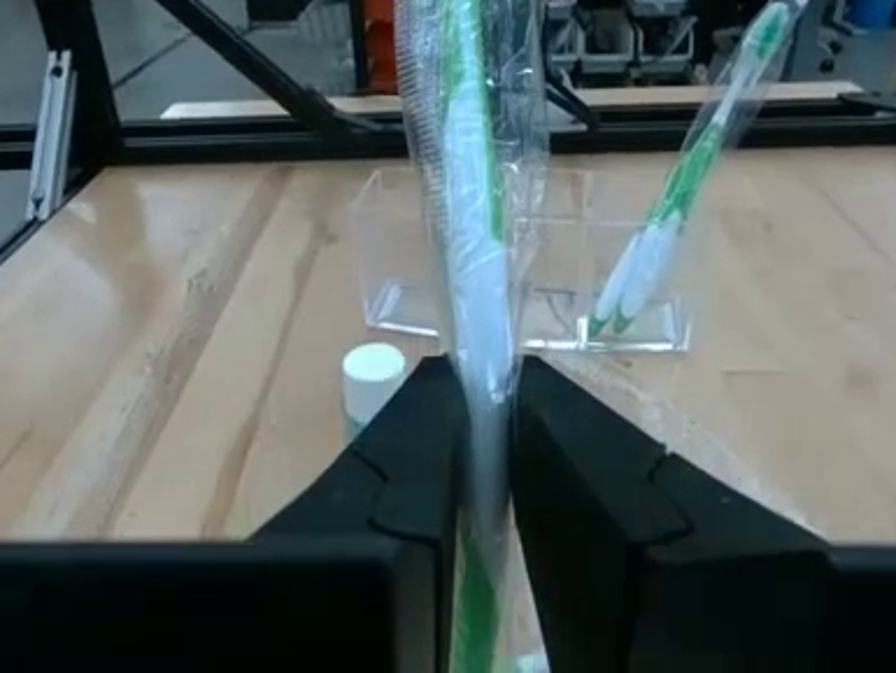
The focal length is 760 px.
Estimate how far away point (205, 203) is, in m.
0.60
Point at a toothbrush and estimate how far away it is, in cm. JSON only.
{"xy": [643, 266], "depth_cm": 38.8}
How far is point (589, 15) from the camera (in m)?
2.19
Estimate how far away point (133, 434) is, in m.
0.37
